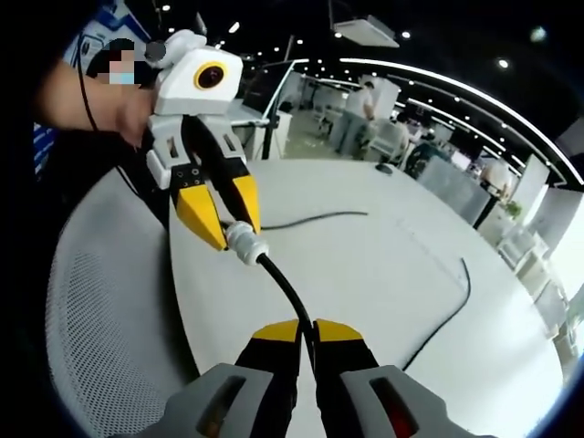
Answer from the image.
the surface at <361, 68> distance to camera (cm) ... 390.6
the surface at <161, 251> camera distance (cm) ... 29.1
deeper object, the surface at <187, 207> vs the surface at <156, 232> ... surface at <156, 232>
